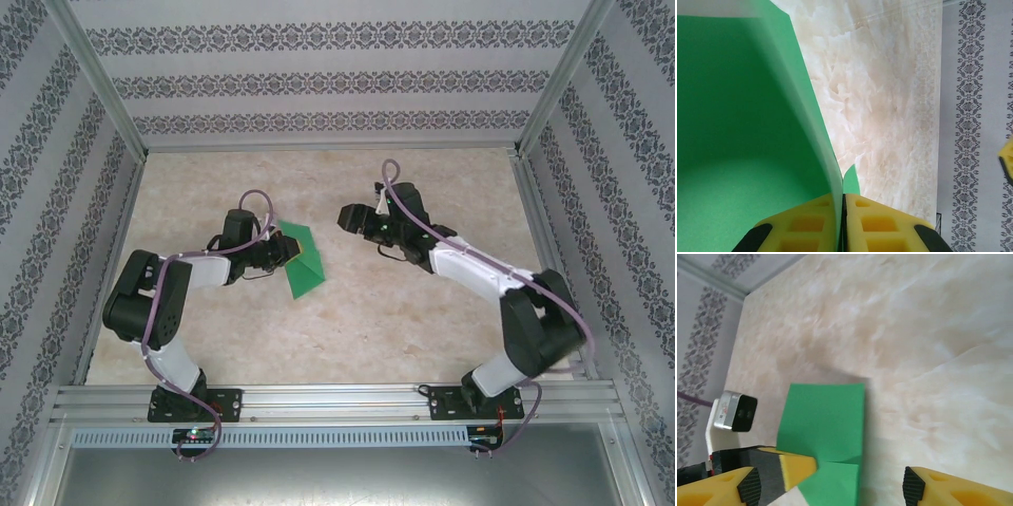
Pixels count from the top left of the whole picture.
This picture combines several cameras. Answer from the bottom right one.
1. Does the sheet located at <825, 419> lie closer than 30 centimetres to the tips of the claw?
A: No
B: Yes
B
